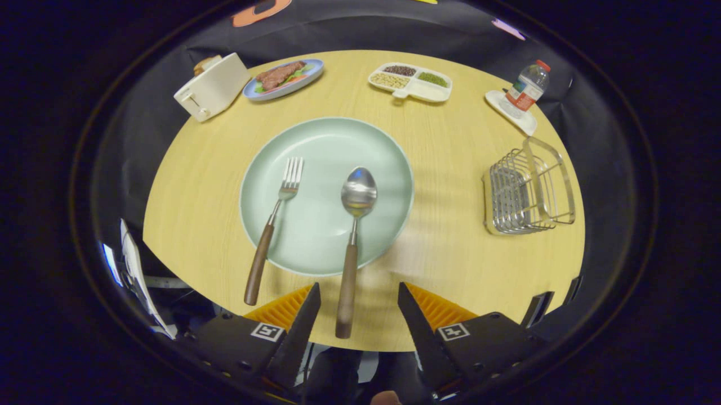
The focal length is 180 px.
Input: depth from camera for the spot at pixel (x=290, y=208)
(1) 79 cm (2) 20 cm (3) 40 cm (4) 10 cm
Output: 2
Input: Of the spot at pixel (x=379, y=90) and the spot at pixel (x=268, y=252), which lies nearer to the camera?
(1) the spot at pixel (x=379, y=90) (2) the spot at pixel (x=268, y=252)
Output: 2
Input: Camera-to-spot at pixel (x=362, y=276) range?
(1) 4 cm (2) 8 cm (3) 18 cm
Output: 3
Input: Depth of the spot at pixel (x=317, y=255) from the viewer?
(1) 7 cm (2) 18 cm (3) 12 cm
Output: 2
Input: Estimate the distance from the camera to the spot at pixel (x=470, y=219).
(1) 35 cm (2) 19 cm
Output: 2
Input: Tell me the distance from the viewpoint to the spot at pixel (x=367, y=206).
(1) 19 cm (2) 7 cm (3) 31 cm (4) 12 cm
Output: 1
